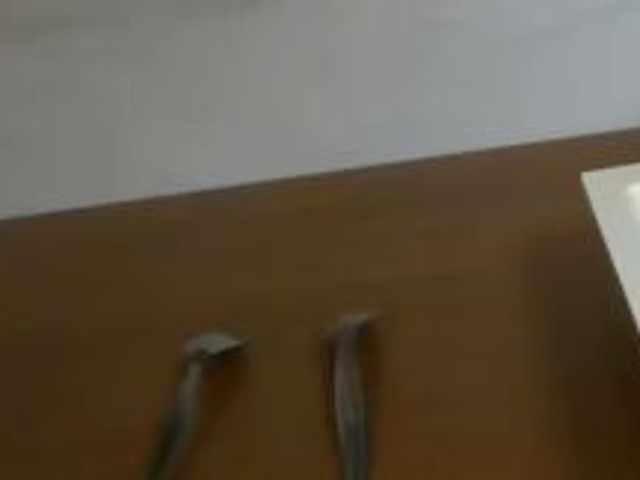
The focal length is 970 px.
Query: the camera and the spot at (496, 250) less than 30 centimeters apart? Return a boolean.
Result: False
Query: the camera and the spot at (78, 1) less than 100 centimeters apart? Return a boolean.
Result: True
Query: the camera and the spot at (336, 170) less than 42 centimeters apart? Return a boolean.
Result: False
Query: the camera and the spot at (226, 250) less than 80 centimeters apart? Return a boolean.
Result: True
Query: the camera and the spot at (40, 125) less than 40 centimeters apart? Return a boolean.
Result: False
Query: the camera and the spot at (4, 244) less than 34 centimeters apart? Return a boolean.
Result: False
